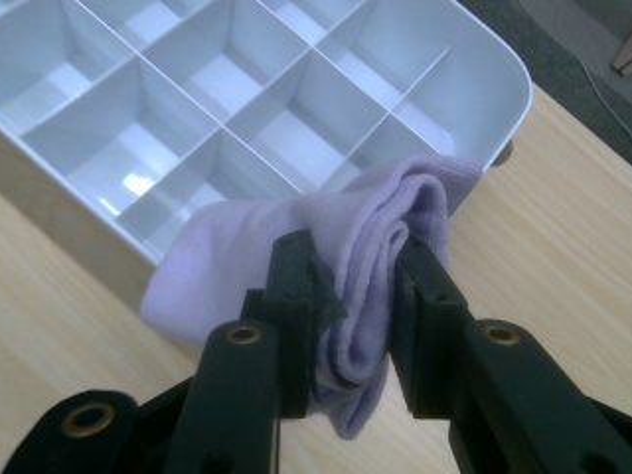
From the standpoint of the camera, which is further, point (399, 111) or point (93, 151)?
point (399, 111)

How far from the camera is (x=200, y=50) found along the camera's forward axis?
0.28m

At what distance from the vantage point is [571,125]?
36.3 centimetres

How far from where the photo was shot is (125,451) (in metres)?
0.05

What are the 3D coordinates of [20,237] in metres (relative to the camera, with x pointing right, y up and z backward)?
(-0.169, -0.001, -0.240)

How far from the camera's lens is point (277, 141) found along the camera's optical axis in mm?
291

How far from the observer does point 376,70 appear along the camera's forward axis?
32.5 cm

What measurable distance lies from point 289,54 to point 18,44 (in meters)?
0.15

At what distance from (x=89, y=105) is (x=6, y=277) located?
106 millimetres

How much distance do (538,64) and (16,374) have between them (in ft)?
5.19

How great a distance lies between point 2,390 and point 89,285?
2.62 inches

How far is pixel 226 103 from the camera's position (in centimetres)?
29.1

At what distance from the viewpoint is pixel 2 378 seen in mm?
220

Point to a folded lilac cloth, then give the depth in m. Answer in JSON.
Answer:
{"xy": [352, 245], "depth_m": 0.086}

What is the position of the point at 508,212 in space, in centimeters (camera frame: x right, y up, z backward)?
(14.4, 1.9, -32.4)

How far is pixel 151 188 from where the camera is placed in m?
0.21

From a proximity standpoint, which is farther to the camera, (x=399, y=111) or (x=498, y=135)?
(x=399, y=111)
